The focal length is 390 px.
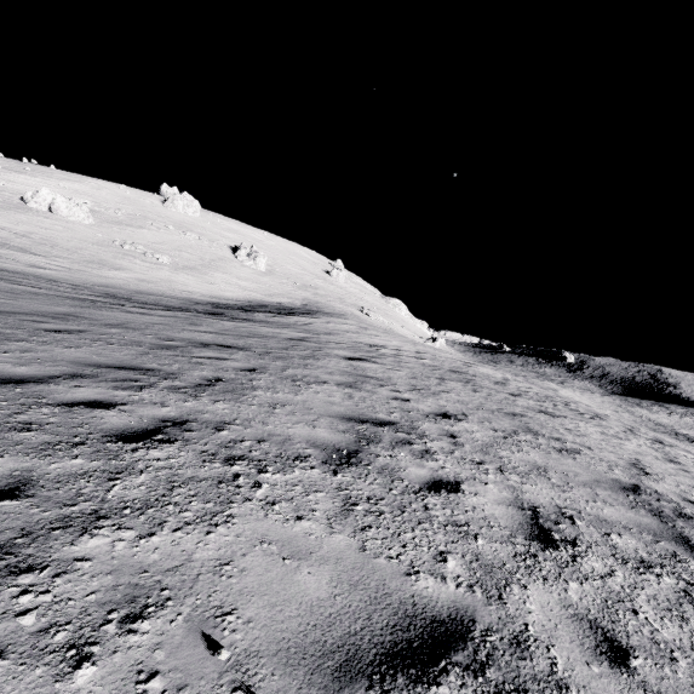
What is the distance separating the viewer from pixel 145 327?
427 inches

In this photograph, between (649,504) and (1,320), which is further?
(1,320)

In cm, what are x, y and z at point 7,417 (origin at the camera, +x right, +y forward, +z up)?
(-324, 357, -67)

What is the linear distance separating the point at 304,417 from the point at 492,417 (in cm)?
540

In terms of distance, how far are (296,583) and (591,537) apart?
11.2ft

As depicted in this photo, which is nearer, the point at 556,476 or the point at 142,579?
the point at 142,579

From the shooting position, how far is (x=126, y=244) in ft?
144

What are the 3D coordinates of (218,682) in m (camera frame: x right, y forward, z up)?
(-0.56, 1.60, -1.45)

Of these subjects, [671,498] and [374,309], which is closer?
[671,498]

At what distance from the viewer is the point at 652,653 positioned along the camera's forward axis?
2.55 metres

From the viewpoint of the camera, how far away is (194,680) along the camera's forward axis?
5.21ft

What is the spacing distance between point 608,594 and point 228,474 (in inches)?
129

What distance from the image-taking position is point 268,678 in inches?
66.1

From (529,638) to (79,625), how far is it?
2.51 meters

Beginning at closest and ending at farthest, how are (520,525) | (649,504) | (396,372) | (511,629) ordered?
(511,629) → (520,525) → (649,504) → (396,372)

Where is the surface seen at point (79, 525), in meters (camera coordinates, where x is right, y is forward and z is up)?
(-1.69, 2.34, -1.12)

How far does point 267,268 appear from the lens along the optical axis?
64.6 meters

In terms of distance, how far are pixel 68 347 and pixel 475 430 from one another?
7619 mm

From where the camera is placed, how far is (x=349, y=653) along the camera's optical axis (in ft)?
6.31

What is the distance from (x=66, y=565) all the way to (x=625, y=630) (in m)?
3.64

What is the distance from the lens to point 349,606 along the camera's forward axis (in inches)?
88.0

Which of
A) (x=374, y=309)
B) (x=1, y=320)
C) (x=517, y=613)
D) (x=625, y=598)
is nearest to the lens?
(x=517, y=613)

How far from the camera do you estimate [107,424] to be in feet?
12.7
